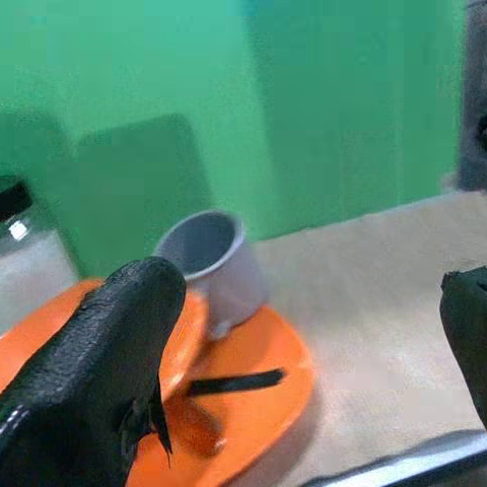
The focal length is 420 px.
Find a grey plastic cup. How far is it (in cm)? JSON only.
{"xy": [229, 276], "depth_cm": 35.5}
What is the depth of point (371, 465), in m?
0.256
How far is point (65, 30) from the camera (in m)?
0.406
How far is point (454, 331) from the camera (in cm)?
9.5
